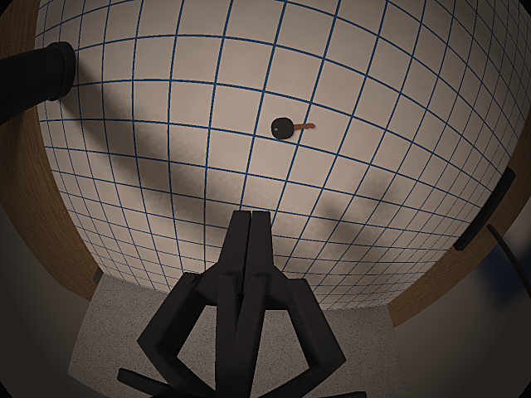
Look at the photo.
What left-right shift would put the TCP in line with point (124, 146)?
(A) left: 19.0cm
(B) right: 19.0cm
A
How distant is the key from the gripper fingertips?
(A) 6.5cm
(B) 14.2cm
B
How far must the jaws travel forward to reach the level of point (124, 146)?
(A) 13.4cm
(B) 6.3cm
A
